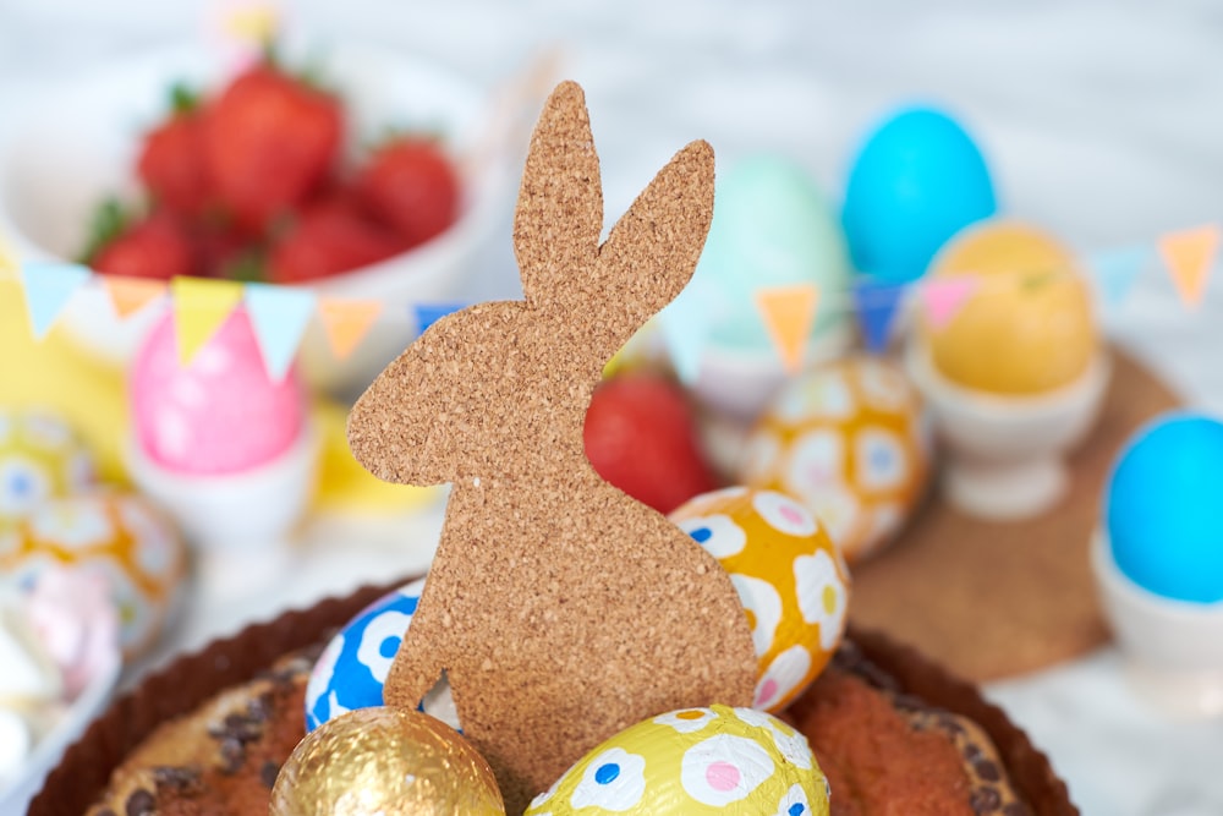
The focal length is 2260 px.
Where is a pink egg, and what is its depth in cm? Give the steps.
Location: (213, 403)
Opposite edges: (131, 383), (302, 423)
Size in the image = √((302 - 131)² + (423 - 383)²) = 176 px
Actual size ≈ 4.4 cm
Distance from the camera = focal length × actual size / size in the image = 2260 × 4.4 / 176 = 56.5 cm
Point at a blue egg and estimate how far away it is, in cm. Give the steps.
Location: (912, 193)
Opposite edges: (868, 274), (953, 119)
Size in the image = √((953 - 868)² + (274 - 119)²) = 177 px
Actual size ≈ 4.9 cm
Distance from the camera = focal length × actual size / size in the image = 2260 × 4.9 / 177 = 62.6 cm
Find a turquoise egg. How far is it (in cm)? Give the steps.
Location: (767, 248)
Opposite edges: (733, 349), (796, 163)
Size in the image = √((796 - 733)² + (349 - 163)²) = 196 px
Actual size ≈ 5.2 cm
Distance from the camera = focal length × actual size / size in the image = 2260 × 5.2 / 196 = 60.0 cm
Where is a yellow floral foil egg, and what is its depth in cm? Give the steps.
Location: (777, 582)
Opposite edges: (735, 487), (813, 678)
Size in the image = √((813 - 735)² + (678 - 487)²) = 206 px
Actual size ≈ 4.2 cm
Distance from the camera = focal length × actual size / size in the image = 2260 × 4.2 / 206 = 46.1 cm
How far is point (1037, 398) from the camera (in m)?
0.590
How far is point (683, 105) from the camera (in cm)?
85.2
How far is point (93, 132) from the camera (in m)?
0.679
